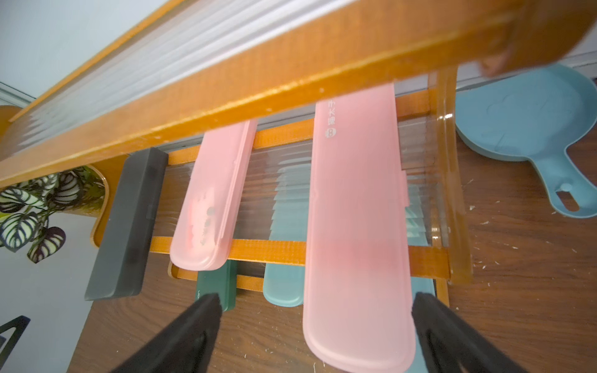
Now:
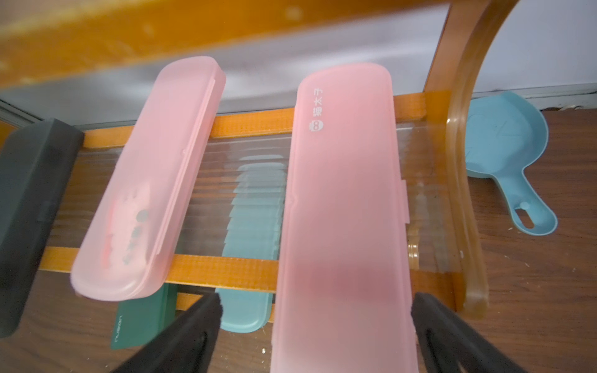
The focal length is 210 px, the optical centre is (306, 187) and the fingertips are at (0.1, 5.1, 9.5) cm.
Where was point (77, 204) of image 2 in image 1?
[169, 206]
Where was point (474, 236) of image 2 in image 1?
[461, 216]
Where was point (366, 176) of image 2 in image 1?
[372, 170]
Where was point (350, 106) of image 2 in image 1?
[359, 112]
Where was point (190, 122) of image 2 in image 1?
[237, 139]
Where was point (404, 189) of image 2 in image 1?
[404, 179]
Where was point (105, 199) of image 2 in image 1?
[186, 201]
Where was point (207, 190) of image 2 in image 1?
[253, 190]
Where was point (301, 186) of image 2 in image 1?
[320, 183]
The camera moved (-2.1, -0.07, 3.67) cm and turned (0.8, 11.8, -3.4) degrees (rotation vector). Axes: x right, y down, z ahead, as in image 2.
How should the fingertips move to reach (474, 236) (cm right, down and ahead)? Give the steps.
Same point in image 1: (461, 216)
Lens distortion: small
Without the rotation = (461, 216) rotated by (-0.8, -11.8, 3.4) degrees = (401, 222)
Shift in x = 401 - 474 = -73 px
Pixels from centre = 401 - 306 = 95 px
Depth = (focal length · move right - pixels from centre · move ahead) / shift = (210 · (-2.1) - 95 · 3.67) / (-73) = (-441 - 348.65) / (-73) = -789.65 / (-73) = 10.8 cm
Right of the camera = (x - centre x) · depth / focal length = (474 - 306) · 10.8 / 210 = 8.6 cm
Down from the camera = (y - centre y) · depth / focal length = (236 - 187) · 10.8 / 210 = 2.5 cm
Offset = (right, down, depth) - fingertips = (8.6, 2.5, 10.8) - (0.1, 5.1, 9.5) = (8.5, -2.6, 1.3) cm
Would closing now pinch that exact spot? no
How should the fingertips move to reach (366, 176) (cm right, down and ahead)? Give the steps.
Same point in image 1: (372, 170)
Lens distortion: small
Without the rotation = (372, 170) rotated by (-0.8, -11.8, 3.4) degrees = (328, 176)
Shift in x = 328 - 366 = -38 px
Pixels from centre = 328 - 306 = 22 px
Depth = (focal length · move right - pixels from centre · move ahead) / shift = (210 · (-2.1) - 22 · 3.67) / (-38) = (-441 - 80.74) / (-38) = -521.74 / (-38) = 13.7 cm
Right of the camera = (x - centre x) · depth / focal length = (366 - 306) · 13.7 / 210 = 3.9 cm
Down from the camera = (y - centre y) · depth / focal length = (176 - 187) · 13.7 / 210 = -0.7 cm
Offset = (right, down, depth) - fingertips = (3.9, -0.7, 13.7) - (0.1, 5.1, 9.5) = (3.8, -5.8, 4.2) cm
Would closing now pinch that exact spot? no
